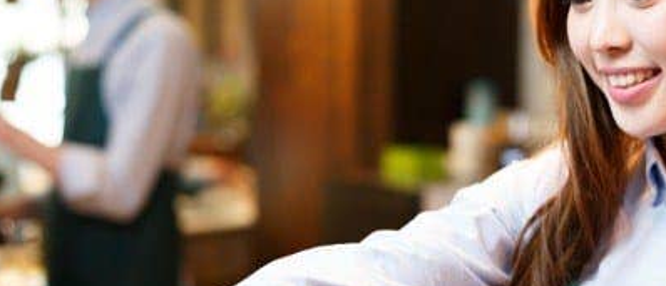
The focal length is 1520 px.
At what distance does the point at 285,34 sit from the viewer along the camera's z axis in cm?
490

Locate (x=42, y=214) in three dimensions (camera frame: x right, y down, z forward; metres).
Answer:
(-0.79, 0.20, 4.12)

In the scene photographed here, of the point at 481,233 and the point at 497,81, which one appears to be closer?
the point at 481,233

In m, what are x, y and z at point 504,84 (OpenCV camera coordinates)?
(0.57, -0.20, 5.07)

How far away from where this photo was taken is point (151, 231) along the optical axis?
3.80 meters

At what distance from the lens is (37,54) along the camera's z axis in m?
8.62

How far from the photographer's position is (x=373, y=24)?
473cm

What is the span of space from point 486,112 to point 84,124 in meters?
1.40

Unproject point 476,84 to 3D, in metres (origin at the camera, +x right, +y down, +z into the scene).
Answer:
(0.47, -0.19, 4.96)

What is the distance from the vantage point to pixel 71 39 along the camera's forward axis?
351 inches

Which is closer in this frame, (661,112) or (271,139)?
(661,112)

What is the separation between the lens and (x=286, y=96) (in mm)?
4918

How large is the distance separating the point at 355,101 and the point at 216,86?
3580 mm

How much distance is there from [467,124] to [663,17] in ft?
10.1

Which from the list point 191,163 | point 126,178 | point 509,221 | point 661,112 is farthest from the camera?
point 191,163

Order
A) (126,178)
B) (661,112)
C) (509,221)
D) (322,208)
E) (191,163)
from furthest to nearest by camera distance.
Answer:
(191,163)
(322,208)
(126,178)
(509,221)
(661,112)

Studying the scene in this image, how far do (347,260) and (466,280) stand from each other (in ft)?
0.58

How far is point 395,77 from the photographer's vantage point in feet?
15.6

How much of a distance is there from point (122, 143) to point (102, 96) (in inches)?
6.2

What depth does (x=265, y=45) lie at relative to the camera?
16.3 ft

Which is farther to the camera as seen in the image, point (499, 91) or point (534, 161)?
point (499, 91)

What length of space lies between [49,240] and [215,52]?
5.03m

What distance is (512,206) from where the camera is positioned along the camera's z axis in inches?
73.9
